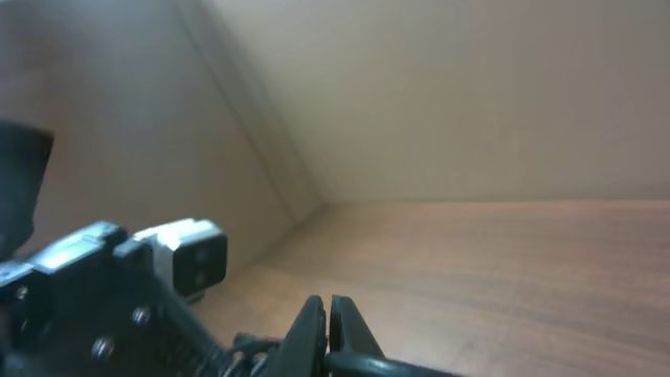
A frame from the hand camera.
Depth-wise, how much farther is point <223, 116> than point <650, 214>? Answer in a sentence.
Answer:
Point <223, 116> is more remote from the camera than point <650, 214> by 46.4cm.
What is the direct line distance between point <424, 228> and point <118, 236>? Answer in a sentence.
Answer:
The real-world distance between point <424, 228> and point <118, 236> is approximately 54.6cm.
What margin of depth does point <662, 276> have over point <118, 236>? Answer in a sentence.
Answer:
The additional distance from the camera to point <662, 276>, beyond point <118, 236>, is 16.5cm.
